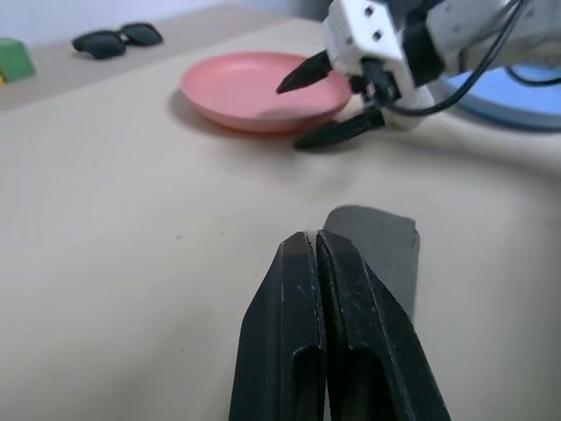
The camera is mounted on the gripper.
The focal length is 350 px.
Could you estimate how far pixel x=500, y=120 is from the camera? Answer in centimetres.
approximately 36.5 centimetres
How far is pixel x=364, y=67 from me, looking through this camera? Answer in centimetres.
approximately 23.8 centimetres
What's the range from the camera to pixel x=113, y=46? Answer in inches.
approximately 19.5 inches
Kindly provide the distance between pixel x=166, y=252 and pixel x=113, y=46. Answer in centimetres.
approximately 42.3 centimetres
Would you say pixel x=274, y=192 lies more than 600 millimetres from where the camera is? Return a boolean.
false
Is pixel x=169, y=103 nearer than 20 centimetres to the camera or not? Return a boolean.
false
